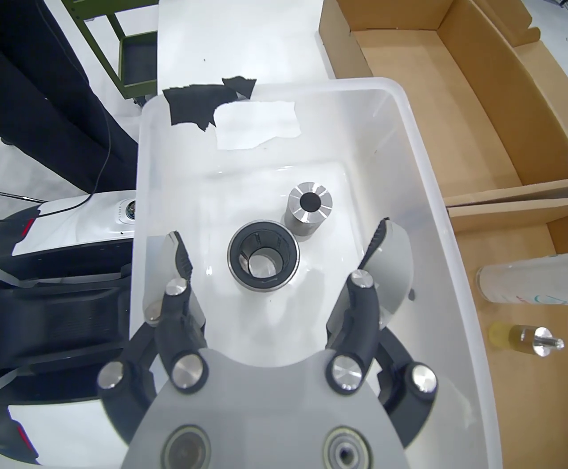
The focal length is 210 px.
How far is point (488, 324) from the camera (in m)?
0.196
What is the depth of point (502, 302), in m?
0.188
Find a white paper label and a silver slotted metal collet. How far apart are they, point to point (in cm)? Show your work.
White paper label: pixel (257, 124), depth: about 18.2 cm
Silver slotted metal collet: pixel (310, 209), depth: about 18.3 cm
Offset across the image: about 8.7 cm
Depth offset = 18.3 - 18.2 = 0.1 cm
Distance = sqrt(offset across the image^2 + depth offset^2) = sqrt(8.7^2 + 0.1^2) = 8.7 cm
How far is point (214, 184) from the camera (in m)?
0.239
